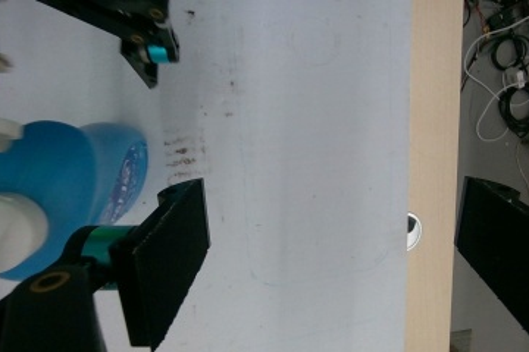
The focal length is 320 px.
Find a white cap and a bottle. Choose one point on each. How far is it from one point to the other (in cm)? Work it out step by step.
White cap: pixel (15, 216), depth ~ 13.8 cm
Bottle: pixel (65, 179), depth ~ 16.1 cm
Offset in the image plane ~ 1.6 cm
Depth offset = 16.1 - 13.8 = 2.3 cm
Distance = sqrt(offset in the image plane**2 + depth offset**2) = sqrt(1.6**2 + 2.3**2) = 2.8 cm
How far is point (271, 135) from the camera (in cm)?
34.9
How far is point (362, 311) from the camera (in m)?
0.414
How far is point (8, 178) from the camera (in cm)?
15.0
